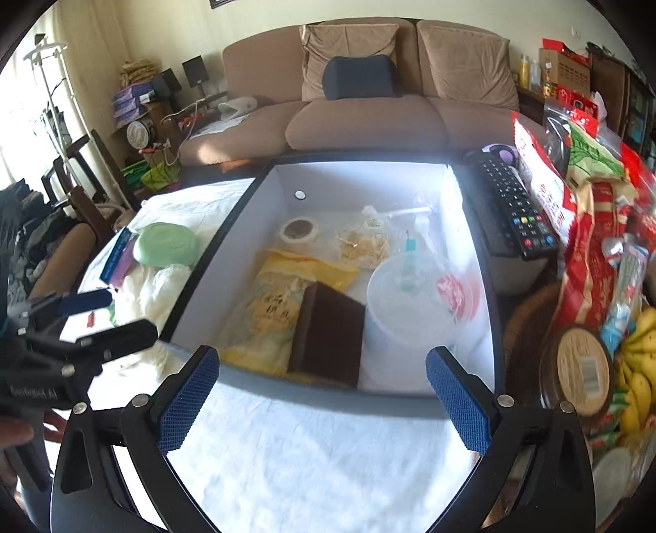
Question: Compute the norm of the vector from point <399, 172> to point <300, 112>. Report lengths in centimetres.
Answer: approx. 87.1 cm

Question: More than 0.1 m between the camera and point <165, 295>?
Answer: yep

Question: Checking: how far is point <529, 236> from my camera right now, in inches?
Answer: approx. 7.5 in

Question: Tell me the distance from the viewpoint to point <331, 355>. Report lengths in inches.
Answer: approx. 9.1 in

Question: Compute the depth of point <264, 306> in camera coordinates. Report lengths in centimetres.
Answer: approx. 28.5 cm

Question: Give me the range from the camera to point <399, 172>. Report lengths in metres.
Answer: approx. 0.358 m

